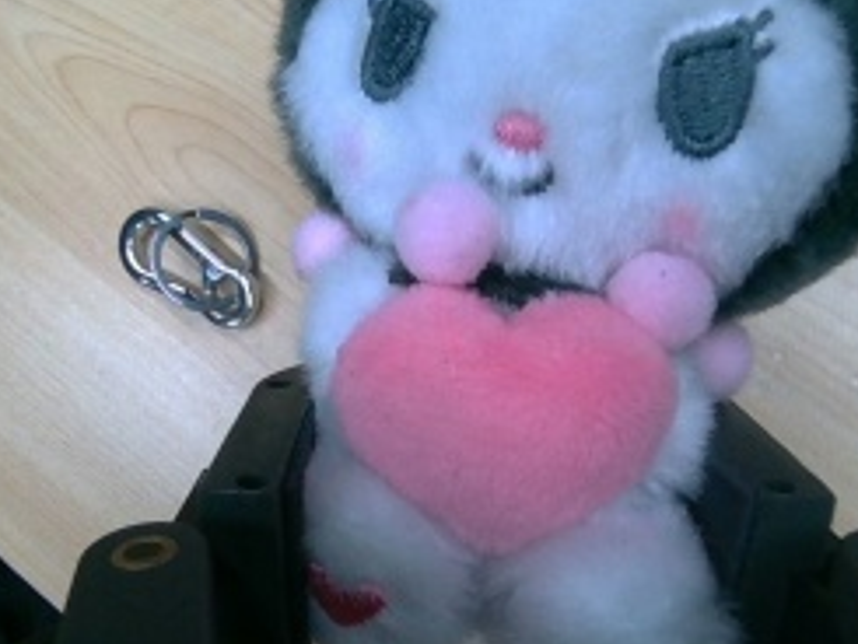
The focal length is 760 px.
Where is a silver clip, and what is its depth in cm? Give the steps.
Pixel: (204, 232)
Edge pixels: (127, 269), (257, 269)
Size in pixels = 257 - 127 = 130 px
True size: about 4.0 cm
Depth = focal length * true size / size in pixels = 760 * 4.0 / 130 = 23.4 cm
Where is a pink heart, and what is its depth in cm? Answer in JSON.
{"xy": [506, 407], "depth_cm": 5.7}
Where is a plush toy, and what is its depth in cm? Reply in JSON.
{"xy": [604, 155], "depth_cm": 5.9}
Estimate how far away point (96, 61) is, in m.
0.237
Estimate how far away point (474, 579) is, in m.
0.065
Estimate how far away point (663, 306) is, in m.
0.060
